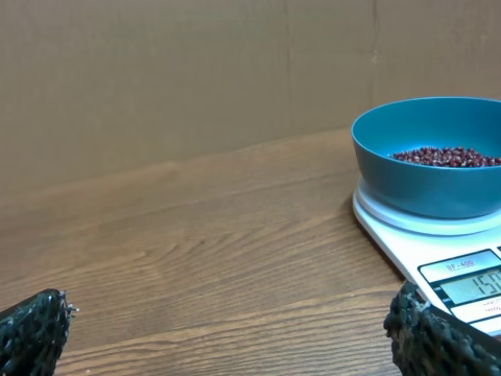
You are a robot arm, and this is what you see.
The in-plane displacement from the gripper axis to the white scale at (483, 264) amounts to 8.2 inches to the right and 4.2 inches down.
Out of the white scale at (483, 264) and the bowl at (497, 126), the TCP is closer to the white scale.
